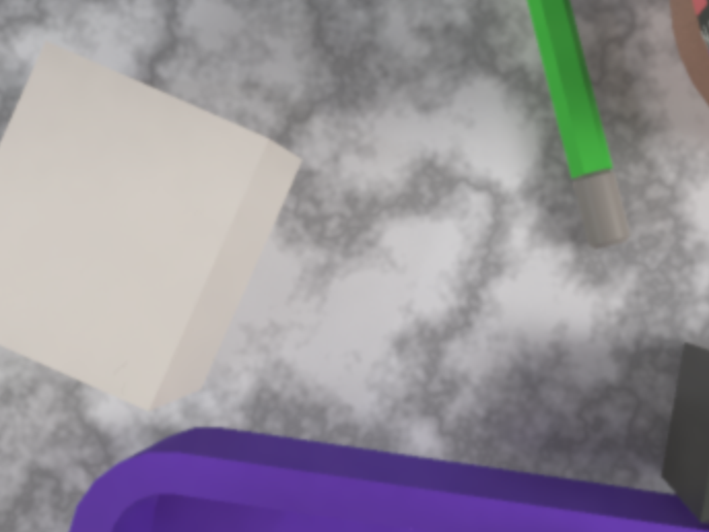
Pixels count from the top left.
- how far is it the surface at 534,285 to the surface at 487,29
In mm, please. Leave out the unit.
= 52
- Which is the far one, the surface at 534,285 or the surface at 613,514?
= surface at 534,285
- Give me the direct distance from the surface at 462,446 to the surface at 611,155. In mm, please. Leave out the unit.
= 66
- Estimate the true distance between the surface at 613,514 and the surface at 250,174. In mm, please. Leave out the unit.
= 86
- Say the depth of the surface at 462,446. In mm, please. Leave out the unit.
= 149
